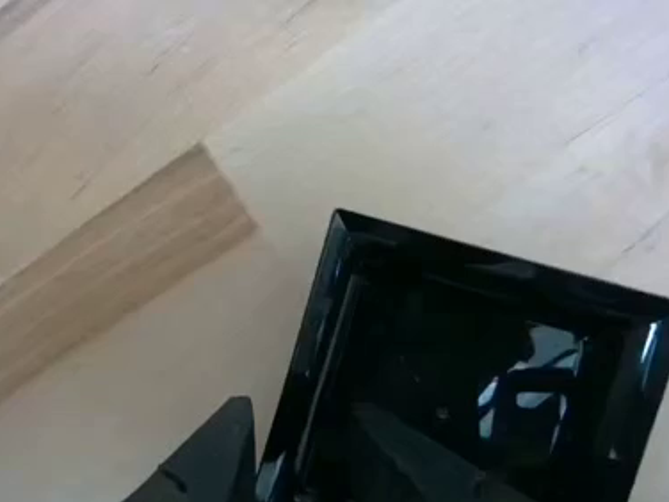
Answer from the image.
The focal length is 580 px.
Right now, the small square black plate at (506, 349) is 4.0 cm from the gripper tips.
